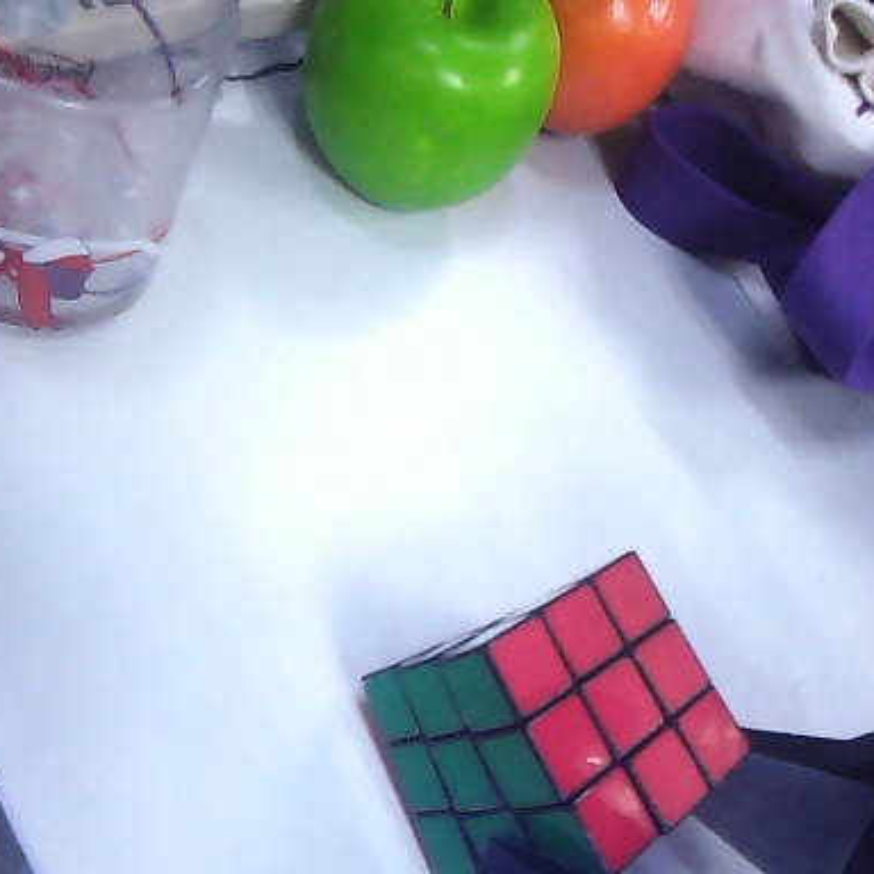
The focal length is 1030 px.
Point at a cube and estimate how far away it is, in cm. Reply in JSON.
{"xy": [565, 729], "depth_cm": 22.6}
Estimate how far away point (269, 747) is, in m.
0.265
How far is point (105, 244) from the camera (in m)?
0.257
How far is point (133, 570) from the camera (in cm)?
27.0
